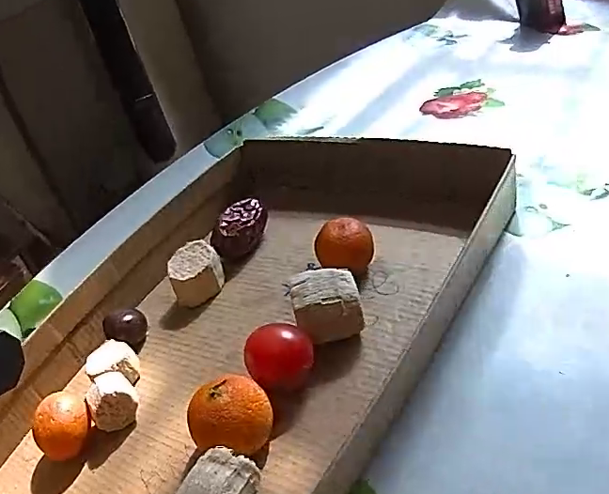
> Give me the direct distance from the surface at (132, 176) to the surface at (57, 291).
1.808 metres
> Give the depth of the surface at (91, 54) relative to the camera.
1.824 metres
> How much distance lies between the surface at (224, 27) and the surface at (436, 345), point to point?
1.874 metres
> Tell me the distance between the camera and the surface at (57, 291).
0.369 metres
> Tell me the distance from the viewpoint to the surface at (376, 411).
0.188 metres
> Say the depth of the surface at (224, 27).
1.888 metres
